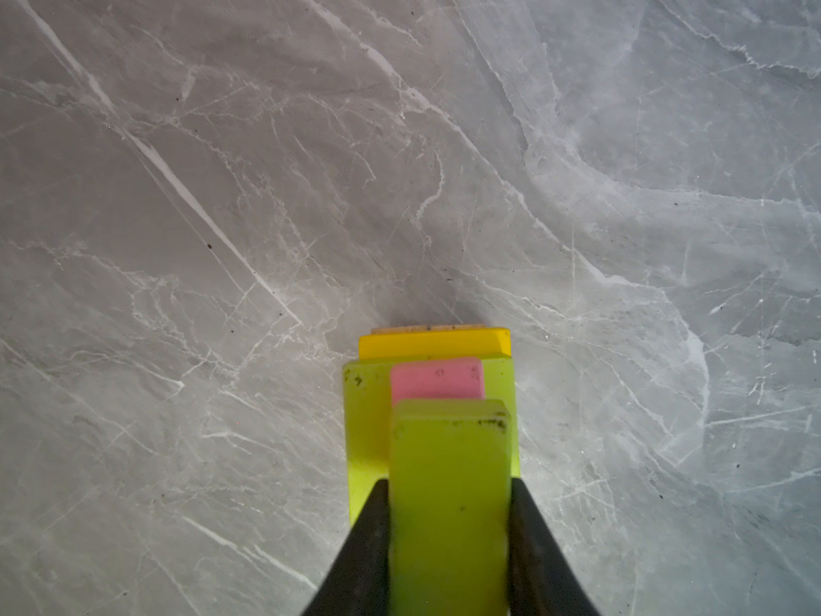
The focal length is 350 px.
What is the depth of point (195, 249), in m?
0.190
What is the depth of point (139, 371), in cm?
18.7
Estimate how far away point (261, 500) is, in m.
0.189
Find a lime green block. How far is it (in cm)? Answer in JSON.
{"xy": [449, 437], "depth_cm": 8.4}
